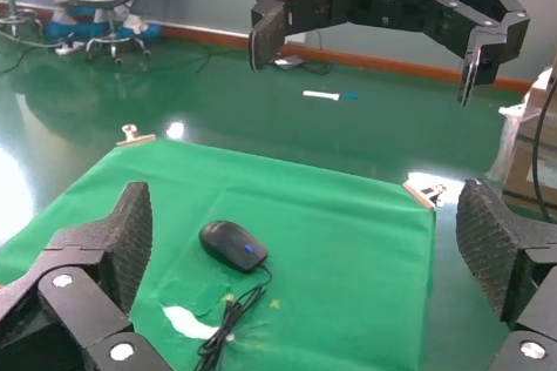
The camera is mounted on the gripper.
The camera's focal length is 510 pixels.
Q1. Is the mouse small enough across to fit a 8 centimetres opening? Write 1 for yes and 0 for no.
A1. 1

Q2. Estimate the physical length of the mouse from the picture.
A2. 9.4 centimetres

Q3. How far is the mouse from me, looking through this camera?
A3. 69.8 centimetres

